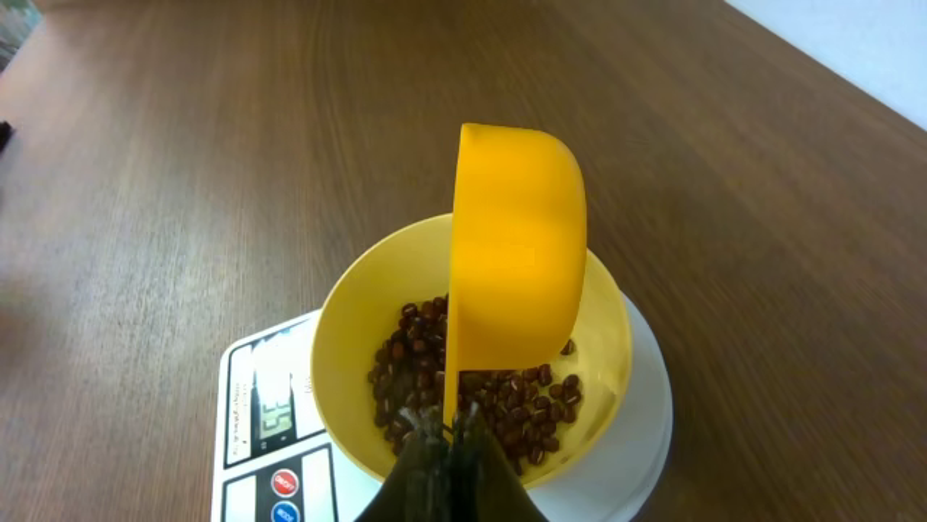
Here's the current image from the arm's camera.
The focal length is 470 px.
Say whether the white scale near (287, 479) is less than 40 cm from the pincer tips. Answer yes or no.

yes

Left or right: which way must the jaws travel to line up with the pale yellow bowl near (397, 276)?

left

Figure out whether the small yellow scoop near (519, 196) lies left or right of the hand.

right

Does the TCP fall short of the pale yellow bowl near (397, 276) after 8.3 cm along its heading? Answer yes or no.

yes

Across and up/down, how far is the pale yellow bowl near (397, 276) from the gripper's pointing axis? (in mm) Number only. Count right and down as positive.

[-29, 26]

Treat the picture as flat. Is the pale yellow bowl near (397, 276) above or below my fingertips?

above

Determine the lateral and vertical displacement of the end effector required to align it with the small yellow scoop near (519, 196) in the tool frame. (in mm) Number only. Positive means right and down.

[13, -42]

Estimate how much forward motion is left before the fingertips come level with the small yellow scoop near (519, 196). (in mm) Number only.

25

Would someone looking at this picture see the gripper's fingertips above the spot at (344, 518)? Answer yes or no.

yes

